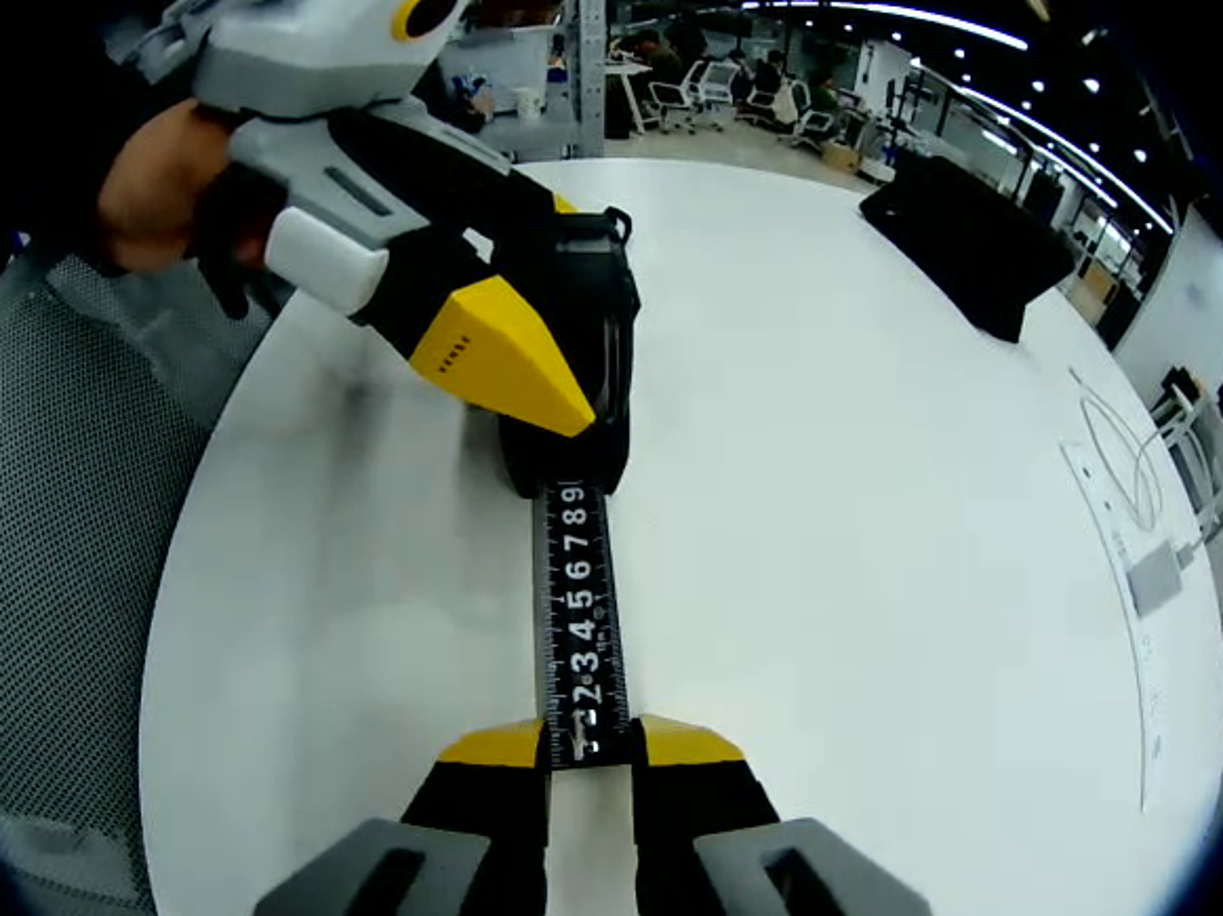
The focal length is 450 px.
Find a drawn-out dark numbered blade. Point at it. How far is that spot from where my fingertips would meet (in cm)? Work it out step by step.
Where the fingertips would meet: at (590, 715), depth ≈ 12.5 cm
Drawn-out dark numbered blade: at (586, 704), depth ≈ 11.2 cm
Forward = object depth - fingertip depth = 11.2 - 12.5 = -1.3 cm
Right of the fingertips ≈ -0.2 cm
Down from the fingertips ≈ -1.0 cm
Distance = √(forward² + right² + down²) = √((-1.3)² + (-0.2)² + (-1.0)²) = 1.7 cm
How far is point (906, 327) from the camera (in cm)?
22.8
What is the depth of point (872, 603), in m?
0.137
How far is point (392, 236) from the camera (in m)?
0.092
